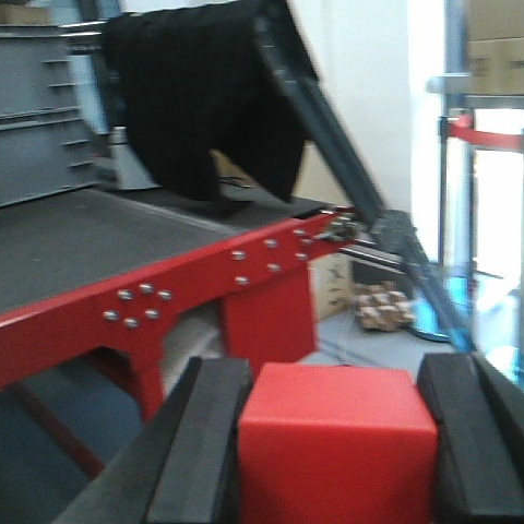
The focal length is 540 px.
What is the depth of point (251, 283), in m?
0.975
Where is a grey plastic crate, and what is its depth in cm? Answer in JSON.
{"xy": [24, 59], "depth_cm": 115.9}
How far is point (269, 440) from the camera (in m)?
0.088
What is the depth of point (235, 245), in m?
0.945
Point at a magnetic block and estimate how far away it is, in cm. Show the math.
Pixel: (340, 439)
Endpoints: (239, 443), (436, 443)
Size in the image = 436 − 239 = 197 px
Physical size ≈ 3.2 cm
Distance = focal length × physical size ÷ size in the image = 540 × 3.2 ÷ 197 = 8.8 cm
